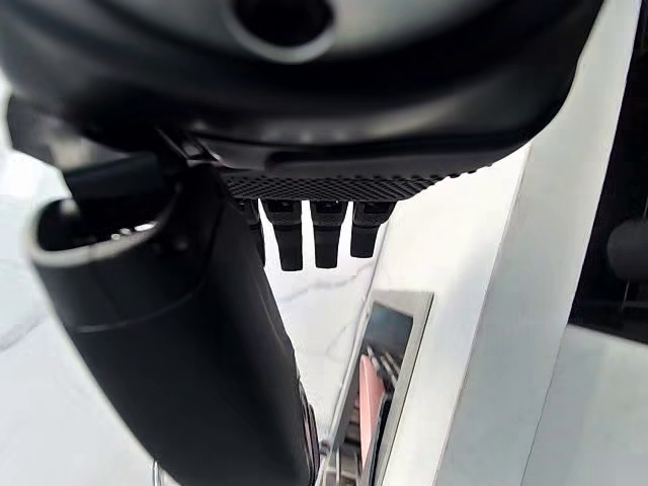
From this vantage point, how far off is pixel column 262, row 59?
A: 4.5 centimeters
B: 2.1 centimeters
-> A
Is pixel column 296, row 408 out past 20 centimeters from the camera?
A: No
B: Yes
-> A
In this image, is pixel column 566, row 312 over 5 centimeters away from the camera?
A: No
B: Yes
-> B
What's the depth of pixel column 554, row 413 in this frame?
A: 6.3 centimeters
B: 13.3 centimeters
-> B
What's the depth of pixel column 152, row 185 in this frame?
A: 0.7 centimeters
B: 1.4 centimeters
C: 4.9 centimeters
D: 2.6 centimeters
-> C
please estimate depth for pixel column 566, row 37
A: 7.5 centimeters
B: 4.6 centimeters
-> B
